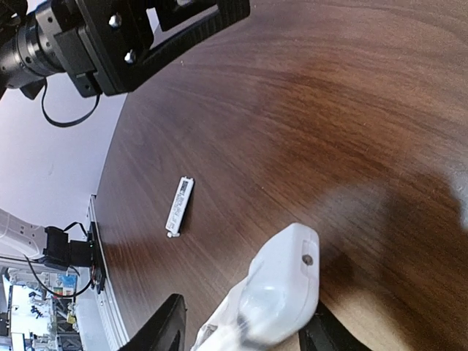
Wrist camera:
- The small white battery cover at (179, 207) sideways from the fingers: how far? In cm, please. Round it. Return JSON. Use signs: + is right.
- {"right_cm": -6}
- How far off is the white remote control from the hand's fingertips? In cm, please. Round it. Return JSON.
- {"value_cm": 3}
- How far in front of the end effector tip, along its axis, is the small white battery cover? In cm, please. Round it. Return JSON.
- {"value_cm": 14}
